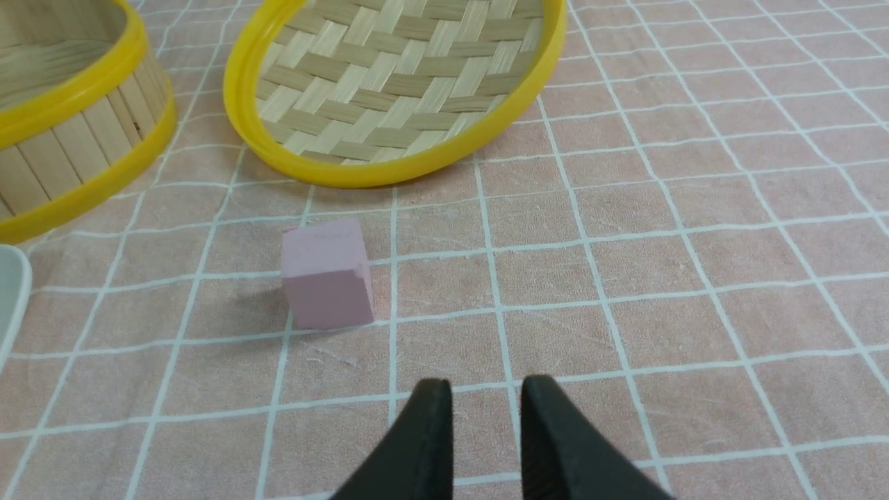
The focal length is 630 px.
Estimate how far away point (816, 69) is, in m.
0.424
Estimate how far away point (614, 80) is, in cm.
43.2
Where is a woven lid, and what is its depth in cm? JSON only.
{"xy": [387, 71], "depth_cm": 41.9}
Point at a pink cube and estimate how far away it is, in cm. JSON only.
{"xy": [325, 268], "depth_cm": 26.2}
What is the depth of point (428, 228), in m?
0.327
